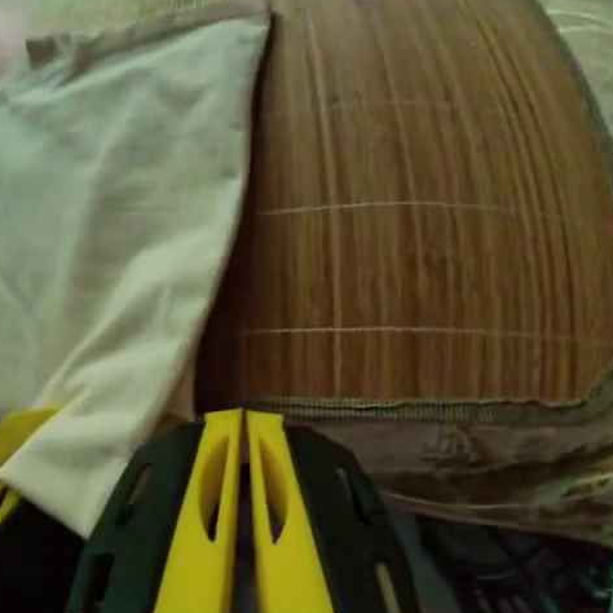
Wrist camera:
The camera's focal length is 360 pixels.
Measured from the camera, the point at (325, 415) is 19.3 cm away.
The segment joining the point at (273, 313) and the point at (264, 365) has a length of 3.0 cm.
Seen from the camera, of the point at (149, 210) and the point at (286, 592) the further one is the point at (149, 210).
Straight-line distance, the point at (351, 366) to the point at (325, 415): 3.1 cm.
